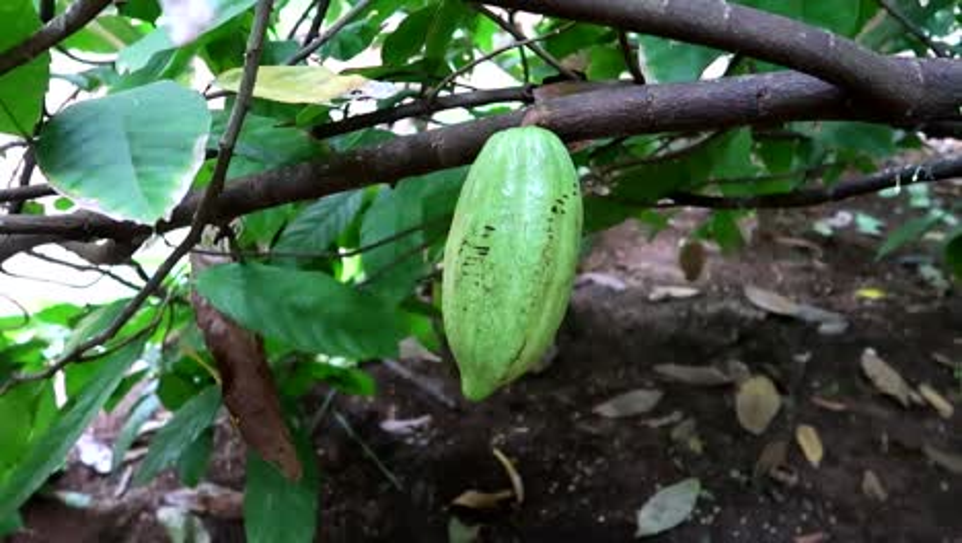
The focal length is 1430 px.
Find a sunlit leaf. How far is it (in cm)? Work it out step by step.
Position in the image: (294, 83)
Edge pixels: (216, 81), (366, 83)
Size in the image = sqrt((366 - 216)**2 + (83 - 81)**2) = 150 px
Physical size ~ 10.0 cm
Depth = focal length * physical size / size in the image = 1430 * 10.0 / 150 = 95.3 cm
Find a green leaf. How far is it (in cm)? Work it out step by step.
Position in the image: (303, 309)
Edge pixels: (198, 278), (399, 338)
Size in the image = sqrt((399 - 198)**2 + (338 - 278)**2) = 210 px
Physical size ~ 16.6 cm
Depth = focal length * physical size / size in the image = 1430 * 16.6 / 210 = 113.0 cm
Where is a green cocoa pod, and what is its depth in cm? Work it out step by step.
Position in the image: (510, 258)
Edge pixels: (484, 397), (535, 128)
Size in the image = sqrt((535 - 484)**2 + (397 - 128)**2) = 274 px
Physical size ~ 16.1 cm
Depth = focal length * physical size / size in the image = 1430 * 16.1 / 274 = 84.0 cm
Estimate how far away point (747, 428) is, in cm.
167.8
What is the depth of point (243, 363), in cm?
112.5
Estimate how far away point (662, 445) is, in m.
1.661
